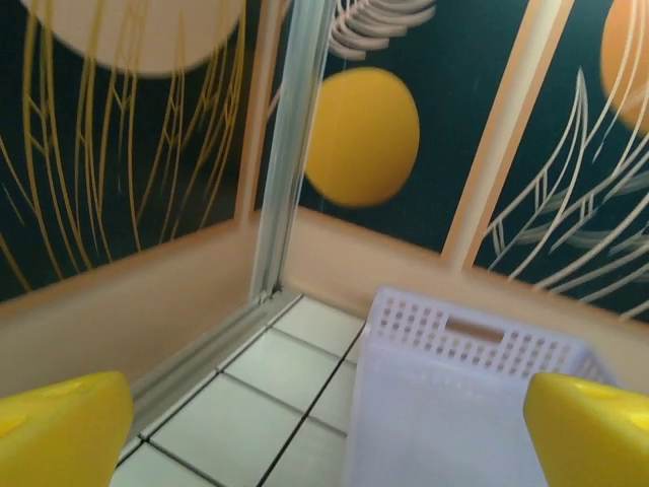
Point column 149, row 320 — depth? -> 41.0cm.
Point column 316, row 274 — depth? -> 61.7cm.
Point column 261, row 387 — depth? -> 40.5cm.
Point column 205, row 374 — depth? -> 40.5cm.
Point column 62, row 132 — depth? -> 27.8cm.
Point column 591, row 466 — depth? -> 7.2cm.
